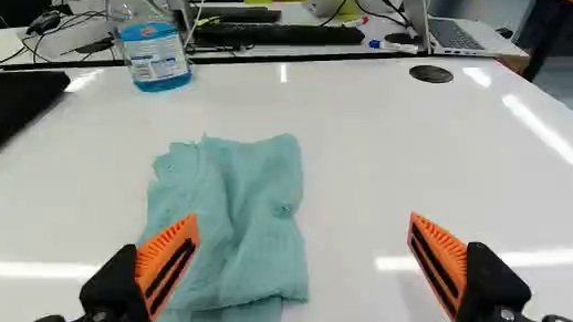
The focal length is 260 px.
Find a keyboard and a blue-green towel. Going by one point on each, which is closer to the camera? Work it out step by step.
Keyboard: at (229, 34), depth: about 68.2 cm
Blue-green towel: at (241, 187), depth: about 29.7 cm
Compare the depths: 29.7 < 68.2
Answer: blue-green towel
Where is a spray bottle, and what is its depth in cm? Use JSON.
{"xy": [148, 37], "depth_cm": 46.6}
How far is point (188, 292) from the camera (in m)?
0.199
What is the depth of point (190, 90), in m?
0.529
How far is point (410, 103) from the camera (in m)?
0.484
